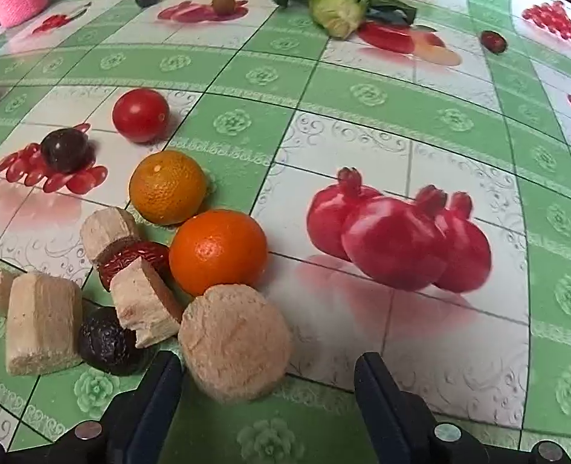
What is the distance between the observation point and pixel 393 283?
0.146 m

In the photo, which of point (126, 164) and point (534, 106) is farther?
point (534, 106)

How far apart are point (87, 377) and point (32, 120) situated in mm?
193

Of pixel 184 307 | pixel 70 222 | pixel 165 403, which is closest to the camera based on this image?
pixel 165 403

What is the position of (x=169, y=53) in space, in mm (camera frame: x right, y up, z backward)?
(-85, 136, -248)

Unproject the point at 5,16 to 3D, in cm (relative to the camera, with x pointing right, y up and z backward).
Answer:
(-36.6, 30.4, -33.0)

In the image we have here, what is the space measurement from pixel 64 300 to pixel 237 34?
23.9 cm

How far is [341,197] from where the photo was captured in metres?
0.171

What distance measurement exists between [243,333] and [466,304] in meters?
0.095

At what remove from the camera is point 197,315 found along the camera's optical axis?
0.107 metres

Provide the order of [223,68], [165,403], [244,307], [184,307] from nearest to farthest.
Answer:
[165,403], [244,307], [184,307], [223,68]

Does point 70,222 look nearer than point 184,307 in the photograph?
No

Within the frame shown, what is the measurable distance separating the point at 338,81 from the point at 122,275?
0.594ft

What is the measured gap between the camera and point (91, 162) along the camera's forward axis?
0.182 meters

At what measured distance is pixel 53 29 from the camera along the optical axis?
310 mm

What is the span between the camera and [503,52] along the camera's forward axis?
284mm

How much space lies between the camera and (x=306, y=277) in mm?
147

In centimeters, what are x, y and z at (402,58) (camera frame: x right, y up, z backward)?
(8.9, 13.3, -25.2)

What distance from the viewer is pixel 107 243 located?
129 millimetres

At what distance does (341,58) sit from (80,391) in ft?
0.832

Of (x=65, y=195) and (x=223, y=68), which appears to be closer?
(x=65, y=195)

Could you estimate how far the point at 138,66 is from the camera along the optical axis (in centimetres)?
23.9

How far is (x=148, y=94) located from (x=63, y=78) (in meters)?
0.136
